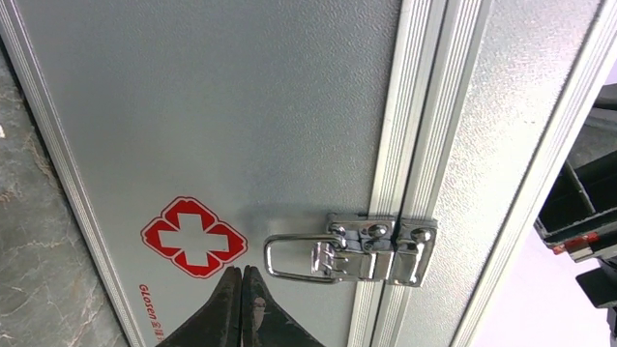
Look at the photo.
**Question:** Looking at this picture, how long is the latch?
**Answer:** 5.5 cm

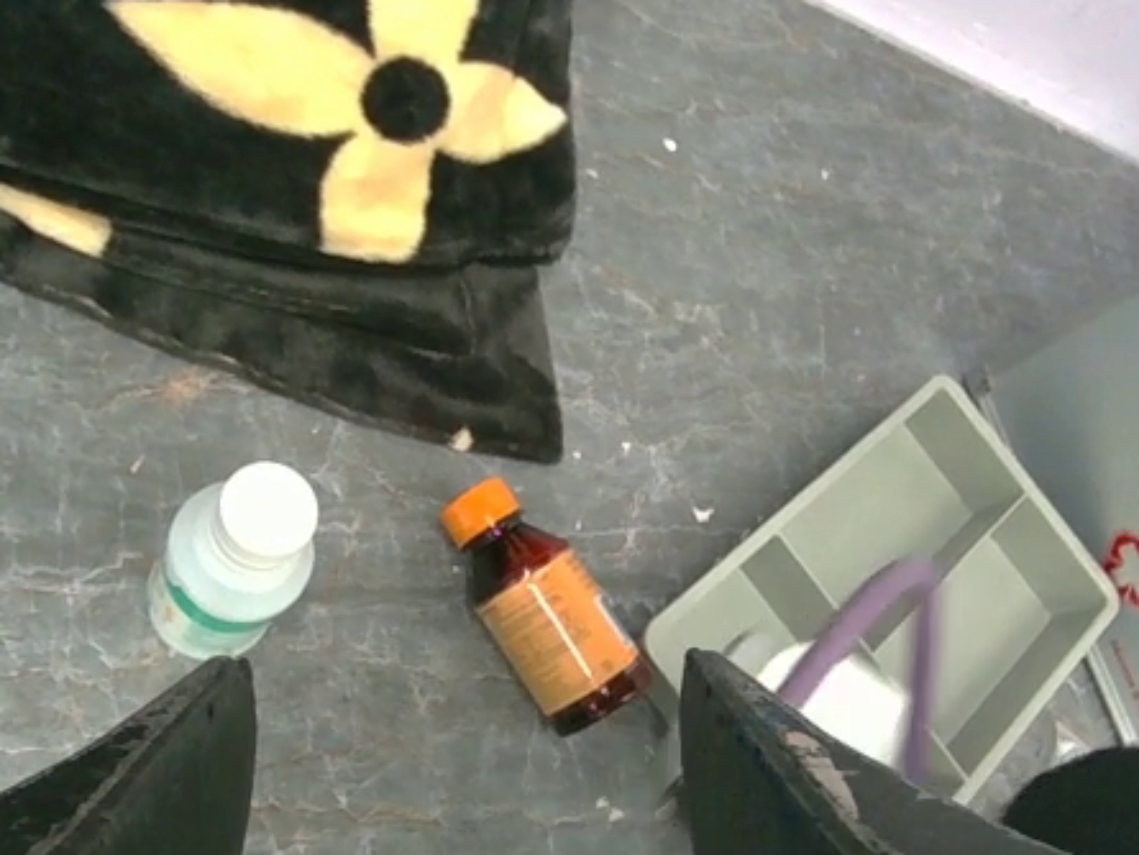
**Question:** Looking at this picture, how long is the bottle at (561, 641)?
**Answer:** 9.8 cm

